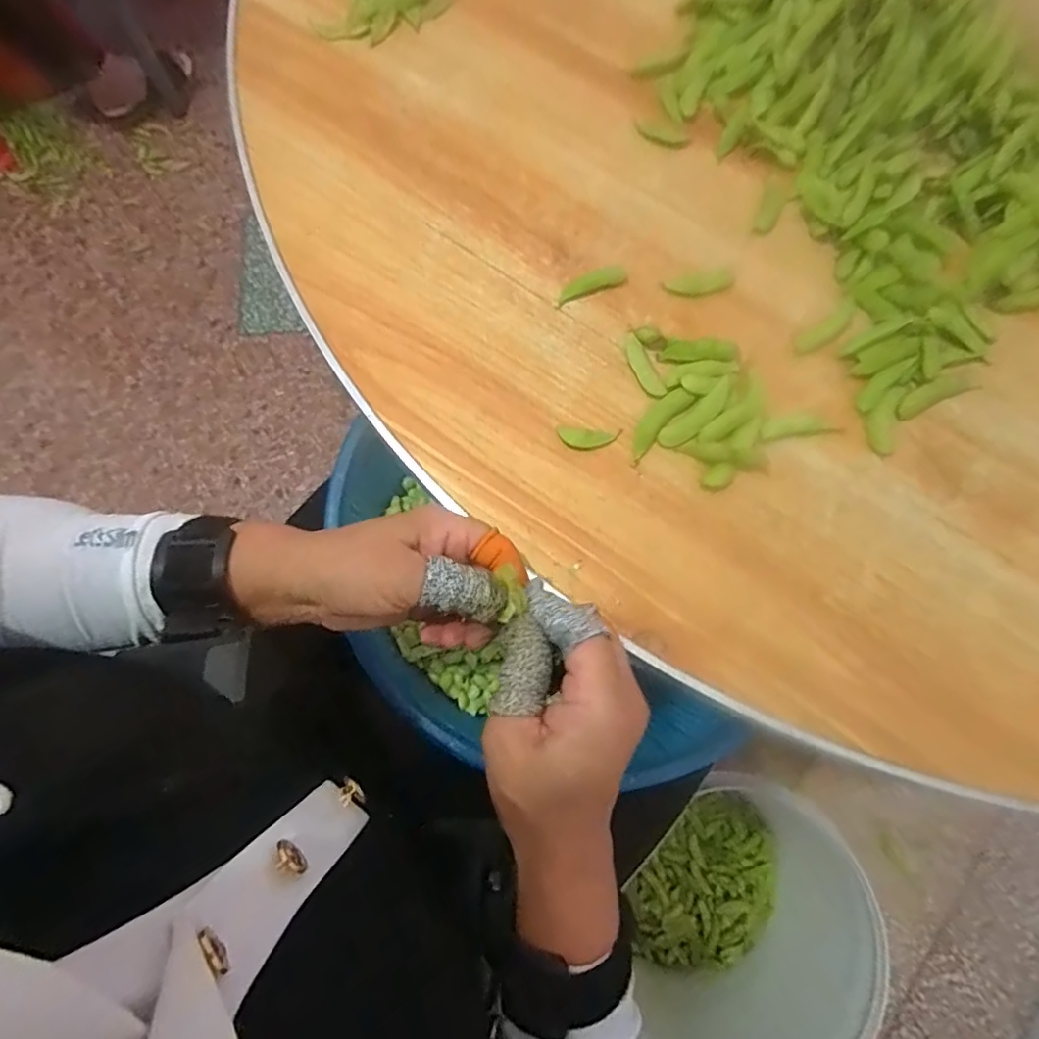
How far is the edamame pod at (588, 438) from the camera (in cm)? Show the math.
Edges: (556, 430), (618, 436)
Physical size ≈ 3.7 cm
Size in pixels = √((618 - 556)² + (436 - 430)²) = 62 px
Focal length ≈ 570 px
Distance = focal length · physical size / size in pixels = 570 · 3.7 / 62 = 34.0 cm
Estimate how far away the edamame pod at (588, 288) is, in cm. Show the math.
Edges: (557, 297), (627, 274)
Physical size ≈ 4.7 cm
Size in pixels = √((627 - 557)² + (297 - 274)²) = 74 px
Distance = focal length · physical size / size in pixels = 570 · 4.7 / 74 = 36.2 cm
